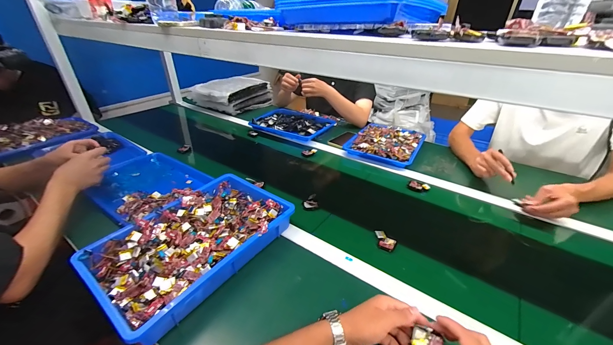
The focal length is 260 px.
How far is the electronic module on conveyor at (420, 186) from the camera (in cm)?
79.2
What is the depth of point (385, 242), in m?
0.595
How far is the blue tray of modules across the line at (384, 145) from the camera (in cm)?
103.1
